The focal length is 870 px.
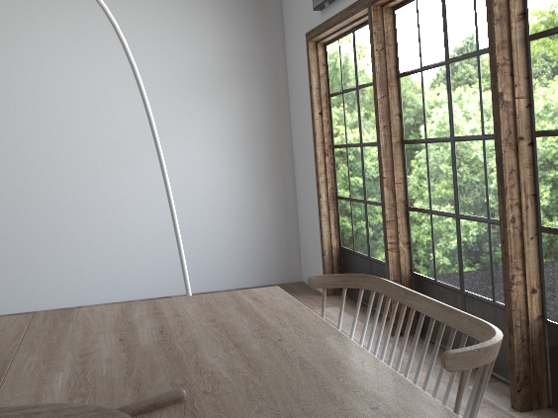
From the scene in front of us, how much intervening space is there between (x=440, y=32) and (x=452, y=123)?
0.53 metres

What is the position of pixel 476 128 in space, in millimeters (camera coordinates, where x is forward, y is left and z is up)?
(4537, -1032, 420)

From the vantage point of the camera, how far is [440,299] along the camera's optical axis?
527cm

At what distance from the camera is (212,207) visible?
820cm

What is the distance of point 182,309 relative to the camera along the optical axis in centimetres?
313

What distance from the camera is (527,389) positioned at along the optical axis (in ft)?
13.2

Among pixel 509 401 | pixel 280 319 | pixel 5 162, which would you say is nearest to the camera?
pixel 280 319

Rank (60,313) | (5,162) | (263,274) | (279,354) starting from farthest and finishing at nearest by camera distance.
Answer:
1. (263,274)
2. (5,162)
3. (60,313)
4. (279,354)

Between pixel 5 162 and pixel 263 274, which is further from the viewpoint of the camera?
pixel 263 274

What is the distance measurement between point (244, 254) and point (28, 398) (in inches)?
244

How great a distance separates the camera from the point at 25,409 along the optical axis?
1.94 metres

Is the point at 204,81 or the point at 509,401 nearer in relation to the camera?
the point at 509,401

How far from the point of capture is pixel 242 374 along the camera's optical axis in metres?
2.17

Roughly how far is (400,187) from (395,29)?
103 centimetres

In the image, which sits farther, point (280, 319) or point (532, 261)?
point (532, 261)

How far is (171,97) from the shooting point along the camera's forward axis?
808cm

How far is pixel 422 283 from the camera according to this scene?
18.2 ft

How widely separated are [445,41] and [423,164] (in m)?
0.83

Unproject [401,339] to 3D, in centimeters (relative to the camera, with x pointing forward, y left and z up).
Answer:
(566, -79, -84)

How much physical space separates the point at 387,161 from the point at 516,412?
2.12 meters

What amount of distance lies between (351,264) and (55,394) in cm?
518

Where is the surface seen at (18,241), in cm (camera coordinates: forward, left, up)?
(789, 233, -29)

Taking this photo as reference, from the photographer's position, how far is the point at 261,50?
8216 mm
